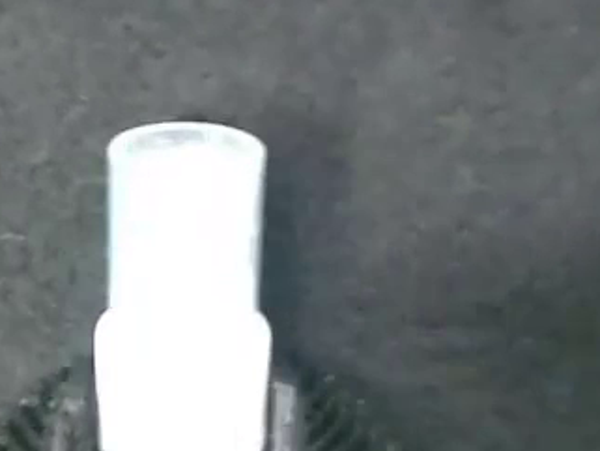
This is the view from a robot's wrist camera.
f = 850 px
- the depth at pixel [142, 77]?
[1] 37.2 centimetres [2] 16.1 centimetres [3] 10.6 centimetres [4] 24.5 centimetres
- 3
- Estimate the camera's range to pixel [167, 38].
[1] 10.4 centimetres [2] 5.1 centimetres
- 1
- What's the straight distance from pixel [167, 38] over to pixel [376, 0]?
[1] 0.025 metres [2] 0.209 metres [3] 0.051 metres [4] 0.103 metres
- 1
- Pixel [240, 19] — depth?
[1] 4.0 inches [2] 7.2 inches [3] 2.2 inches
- 1
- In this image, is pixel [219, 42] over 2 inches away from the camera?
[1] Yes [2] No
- 1
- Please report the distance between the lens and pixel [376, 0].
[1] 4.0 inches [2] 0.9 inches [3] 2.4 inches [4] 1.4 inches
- 1
